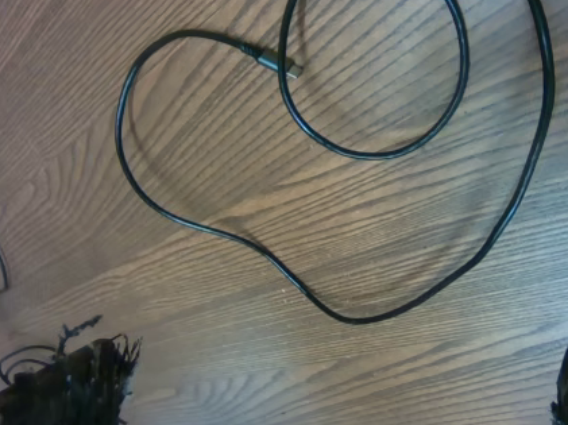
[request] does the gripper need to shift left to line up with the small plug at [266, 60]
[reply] yes
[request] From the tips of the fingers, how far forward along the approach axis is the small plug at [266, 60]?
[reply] Looks like 23 cm.
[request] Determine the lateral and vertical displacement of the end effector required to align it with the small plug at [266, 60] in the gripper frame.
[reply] The gripper should go 6 cm to the left and 4 cm up.
